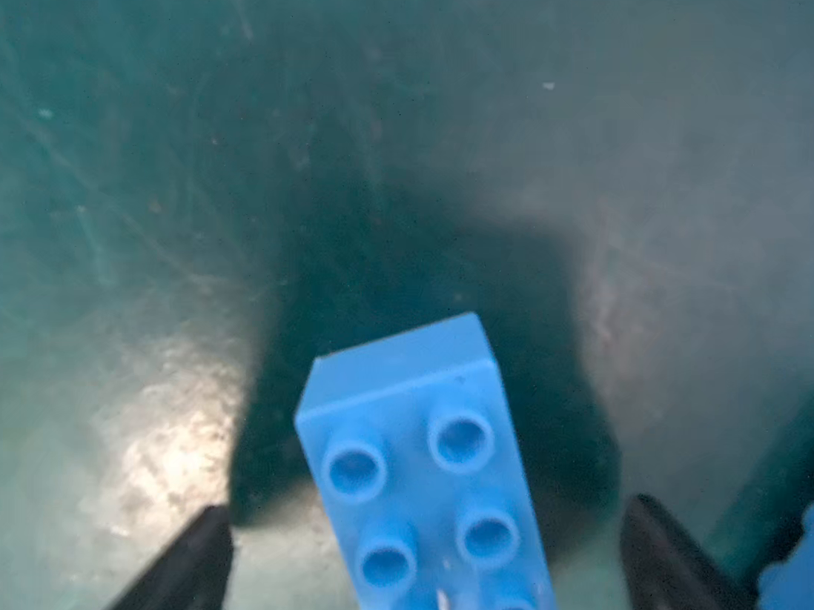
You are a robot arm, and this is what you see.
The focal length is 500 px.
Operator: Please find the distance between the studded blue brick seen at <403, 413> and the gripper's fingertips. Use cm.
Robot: about 3.3 cm
